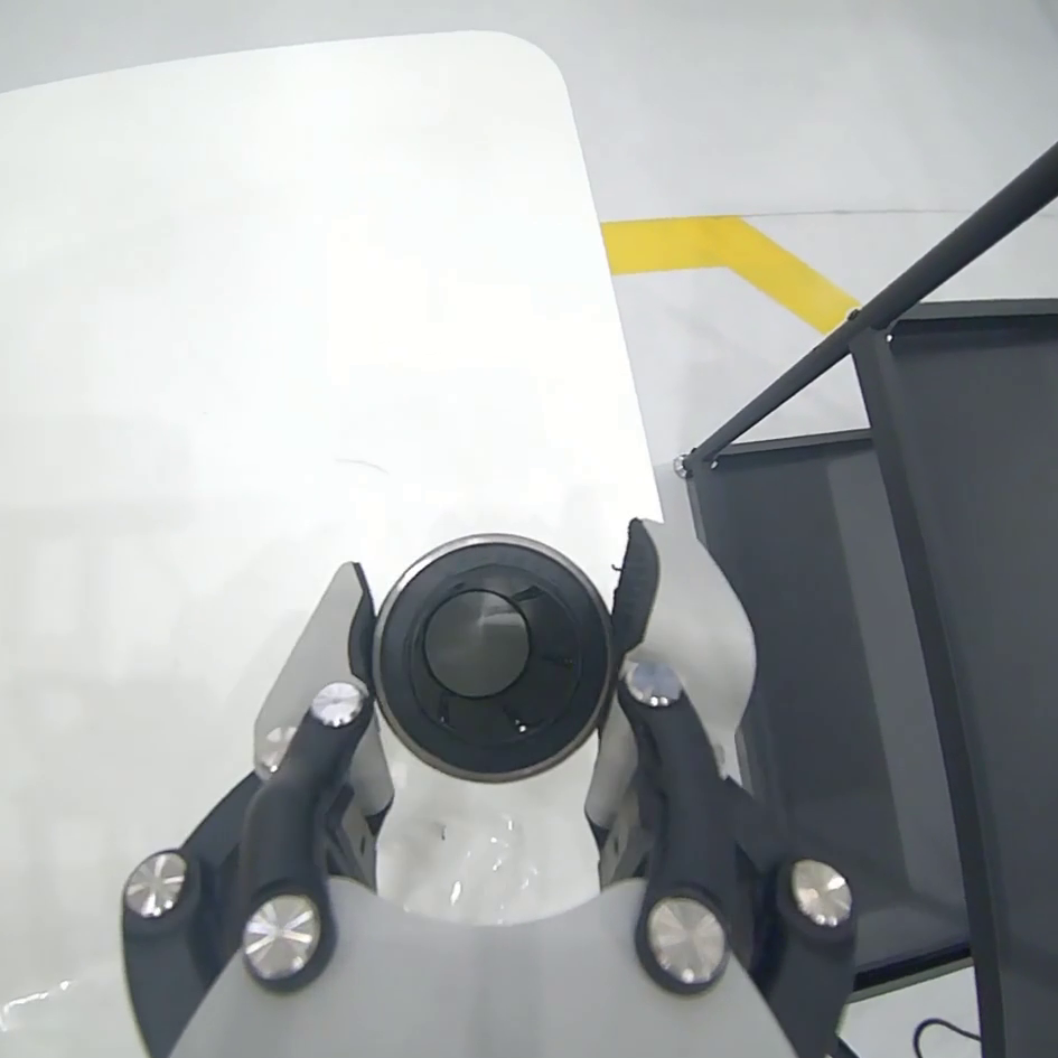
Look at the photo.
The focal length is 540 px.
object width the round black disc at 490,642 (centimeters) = 4.4
